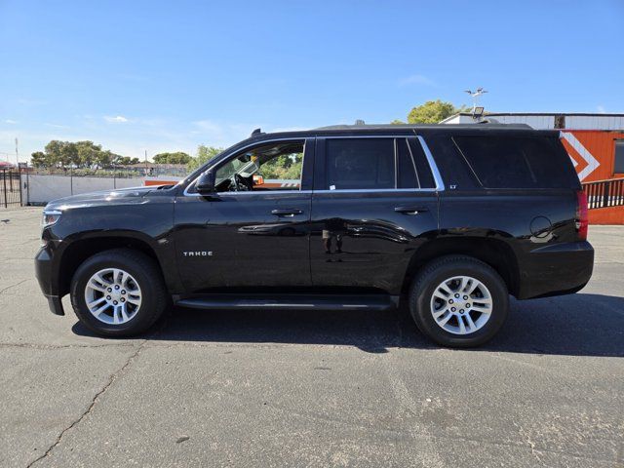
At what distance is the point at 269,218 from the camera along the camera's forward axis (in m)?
4.05

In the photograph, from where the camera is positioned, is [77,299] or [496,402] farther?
[77,299]

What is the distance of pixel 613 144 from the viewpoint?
1700 cm

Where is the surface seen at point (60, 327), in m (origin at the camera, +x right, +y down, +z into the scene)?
(-2.63, 0.97, 4.64)

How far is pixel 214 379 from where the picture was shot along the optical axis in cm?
347

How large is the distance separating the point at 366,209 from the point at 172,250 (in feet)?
6.00

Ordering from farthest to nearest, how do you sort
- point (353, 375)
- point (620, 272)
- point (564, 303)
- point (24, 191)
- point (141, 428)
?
point (24, 191)
point (620, 272)
point (564, 303)
point (353, 375)
point (141, 428)

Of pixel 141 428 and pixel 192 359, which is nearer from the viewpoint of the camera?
pixel 141 428

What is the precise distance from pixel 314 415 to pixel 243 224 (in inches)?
71.5

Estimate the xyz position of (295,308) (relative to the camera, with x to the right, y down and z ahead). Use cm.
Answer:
(-15, 68, 406)

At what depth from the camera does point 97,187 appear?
86.5 feet

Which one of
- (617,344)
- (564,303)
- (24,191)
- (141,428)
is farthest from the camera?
(24,191)

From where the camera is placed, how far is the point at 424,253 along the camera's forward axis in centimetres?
415

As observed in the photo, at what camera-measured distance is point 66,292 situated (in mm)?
4383

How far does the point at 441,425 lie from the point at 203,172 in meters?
2.96

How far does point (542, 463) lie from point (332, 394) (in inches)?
54.2

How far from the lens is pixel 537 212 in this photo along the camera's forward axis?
3961 millimetres

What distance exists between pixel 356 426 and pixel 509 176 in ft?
8.63

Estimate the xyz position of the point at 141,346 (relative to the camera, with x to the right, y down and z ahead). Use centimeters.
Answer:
(-158, 105, 412)

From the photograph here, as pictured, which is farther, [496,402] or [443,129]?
[443,129]

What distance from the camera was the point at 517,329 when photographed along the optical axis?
4.62 metres

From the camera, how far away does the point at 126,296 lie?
13.9 ft

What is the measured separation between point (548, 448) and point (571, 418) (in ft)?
1.48
